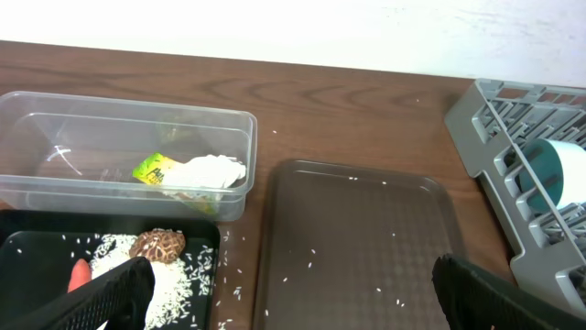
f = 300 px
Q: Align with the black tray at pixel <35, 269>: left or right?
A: Left.
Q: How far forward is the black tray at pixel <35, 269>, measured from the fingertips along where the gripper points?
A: Approximately 0.183 metres.
